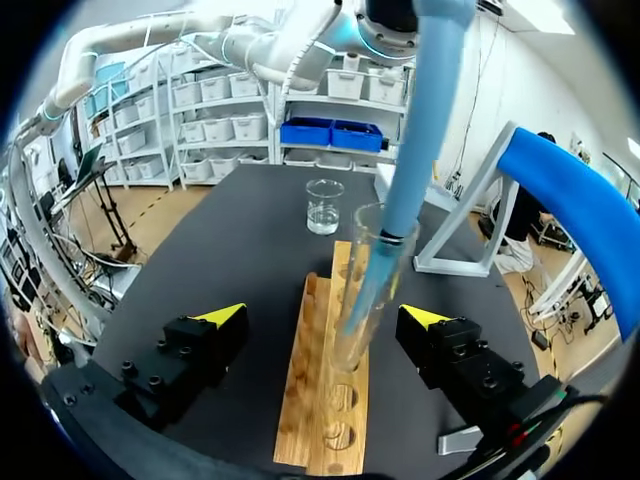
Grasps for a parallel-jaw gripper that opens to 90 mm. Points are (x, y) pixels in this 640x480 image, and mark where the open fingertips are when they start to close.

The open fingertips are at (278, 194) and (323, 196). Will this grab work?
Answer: No

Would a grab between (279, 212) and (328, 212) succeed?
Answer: No

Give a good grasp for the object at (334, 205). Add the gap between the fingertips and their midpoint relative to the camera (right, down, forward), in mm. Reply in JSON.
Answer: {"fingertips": [[300, 200], [347, 204]], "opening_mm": 84, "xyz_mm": [0, -55, 371]}

